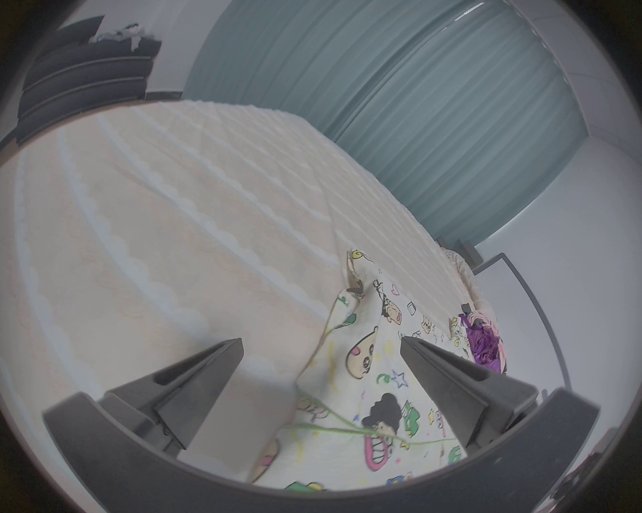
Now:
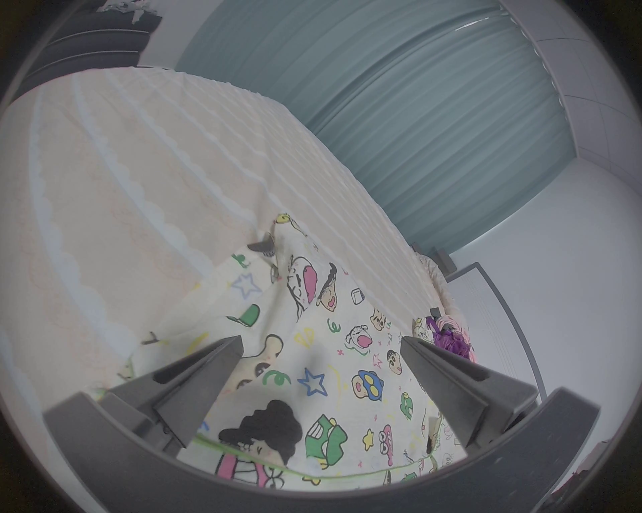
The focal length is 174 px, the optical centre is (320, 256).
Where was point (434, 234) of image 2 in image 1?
[458, 228]
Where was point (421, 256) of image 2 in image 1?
[448, 251]
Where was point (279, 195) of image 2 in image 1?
[342, 230]
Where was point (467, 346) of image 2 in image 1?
[497, 338]
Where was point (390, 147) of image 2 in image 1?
[408, 146]
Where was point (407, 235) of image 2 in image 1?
[432, 231]
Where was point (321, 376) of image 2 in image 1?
[402, 374]
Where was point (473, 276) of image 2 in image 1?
[500, 266]
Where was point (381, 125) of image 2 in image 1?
[397, 126]
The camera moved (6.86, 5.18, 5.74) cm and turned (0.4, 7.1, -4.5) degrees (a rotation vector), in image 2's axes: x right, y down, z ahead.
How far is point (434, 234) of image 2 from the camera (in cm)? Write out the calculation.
Same point in image 1: (458, 228)
Lens distortion: too large to triangulate
Depth by eye ≈ 150.9 cm
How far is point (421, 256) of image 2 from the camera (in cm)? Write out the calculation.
Same point in image 1: (448, 251)
Lens distortion: too large to triangulate
Depth by eye ≈ 135.9 cm
